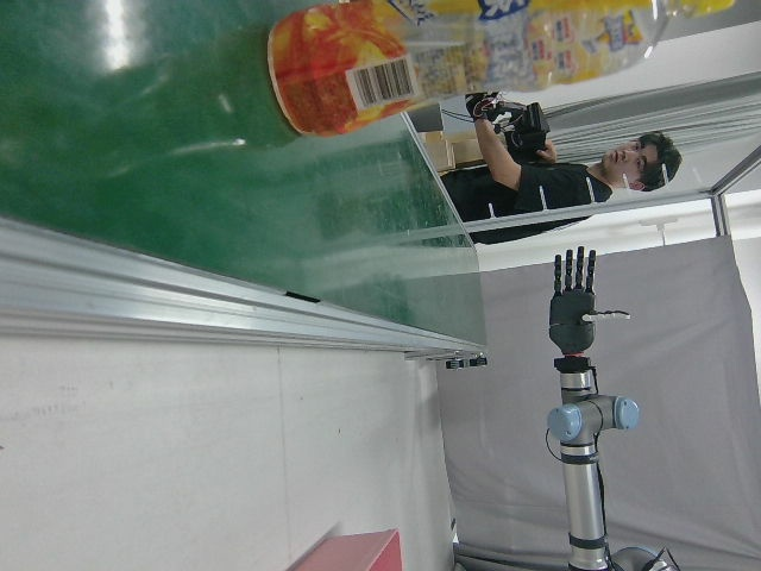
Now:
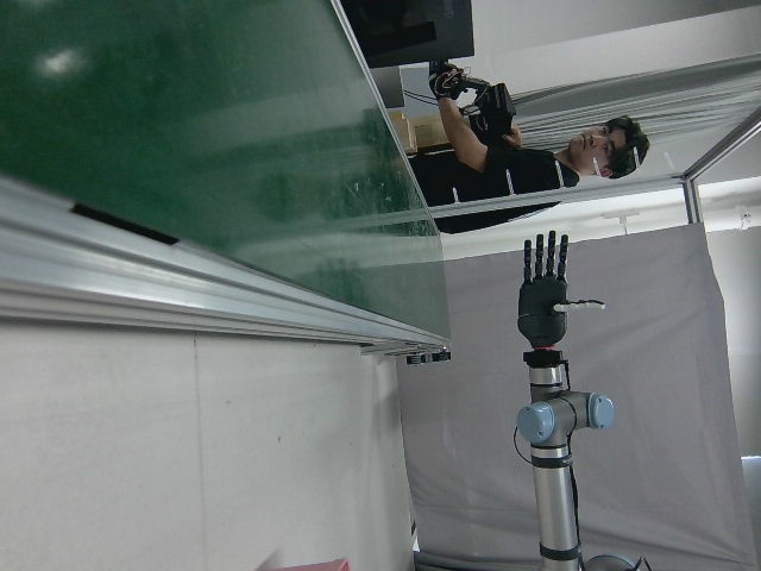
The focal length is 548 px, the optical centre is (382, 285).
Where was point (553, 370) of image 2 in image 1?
[582, 375]
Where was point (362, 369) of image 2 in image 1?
[405, 372]
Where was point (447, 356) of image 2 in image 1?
[484, 361]
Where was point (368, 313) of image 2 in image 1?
[410, 328]
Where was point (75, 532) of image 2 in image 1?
[207, 488]
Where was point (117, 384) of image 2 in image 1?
[229, 383]
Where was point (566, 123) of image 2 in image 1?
[602, 134]
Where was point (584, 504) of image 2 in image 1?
[614, 502]
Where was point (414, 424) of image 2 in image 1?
[453, 424]
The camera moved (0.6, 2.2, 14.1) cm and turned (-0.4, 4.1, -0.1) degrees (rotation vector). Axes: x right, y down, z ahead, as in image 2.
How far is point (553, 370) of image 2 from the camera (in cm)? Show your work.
Same point in image 1: (582, 375)
Lens distortion: small
Corrected for the turn = (582, 375) rotated by (0.4, -4.1, 0.1) degrees = (538, 369)
Parallax in x = 538 - 553 = -15 px
Pixels from centre = 538 - 382 = 156 px
Depth = (focal length * move right - pixels from centre * move ahead) / parallax = (548 * 0.6 - 156 * 14.1) / (-15) = (328.8 - 2199.6) / (-15) = -1870.8 / (-15) = 124.7 cm
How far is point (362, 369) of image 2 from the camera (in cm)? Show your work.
Same point in image 1: (405, 372)
Lens distortion: small
Corrected for the turn = (405, 372) rotated by (0.4, -4.1, 0.1) degrees = (366, 368)
Parallax in x = 366 - 362 = 4 px, too small to triangulate
Estimated depth: about 126.8 cm
